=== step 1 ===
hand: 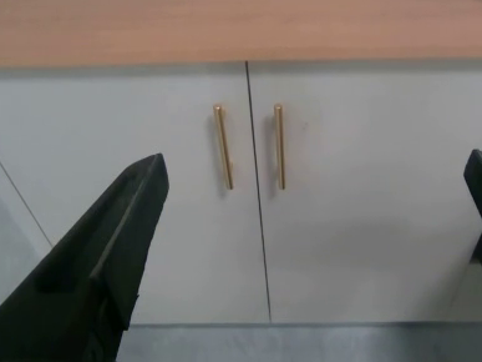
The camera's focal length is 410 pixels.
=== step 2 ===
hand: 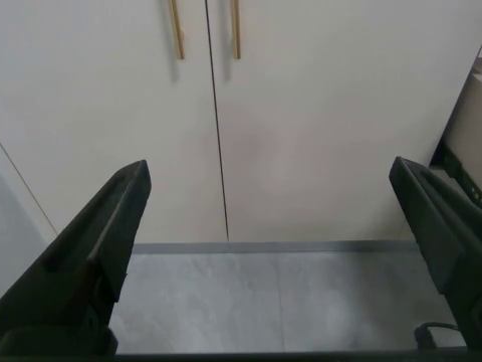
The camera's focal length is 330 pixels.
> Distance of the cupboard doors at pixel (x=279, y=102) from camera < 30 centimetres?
no
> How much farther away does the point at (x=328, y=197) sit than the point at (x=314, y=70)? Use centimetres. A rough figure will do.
Looks like 17 centimetres.
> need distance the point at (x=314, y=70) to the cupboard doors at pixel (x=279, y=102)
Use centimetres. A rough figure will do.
I get 7 centimetres.
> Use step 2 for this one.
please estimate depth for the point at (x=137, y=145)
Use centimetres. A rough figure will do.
Maybe 54 centimetres.
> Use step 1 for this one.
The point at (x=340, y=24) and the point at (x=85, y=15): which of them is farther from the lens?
The point at (x=85, y=15) is farther.
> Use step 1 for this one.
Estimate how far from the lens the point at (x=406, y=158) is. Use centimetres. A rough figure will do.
Close to 53 centimetres.
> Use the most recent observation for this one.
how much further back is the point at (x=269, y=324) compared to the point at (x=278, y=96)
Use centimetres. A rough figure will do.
I'd say 21 centimetres.
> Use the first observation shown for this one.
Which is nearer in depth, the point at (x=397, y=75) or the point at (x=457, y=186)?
Closer: the point at (x=397, y=75)
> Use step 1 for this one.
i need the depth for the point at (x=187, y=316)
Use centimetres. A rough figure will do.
85 centimetres.
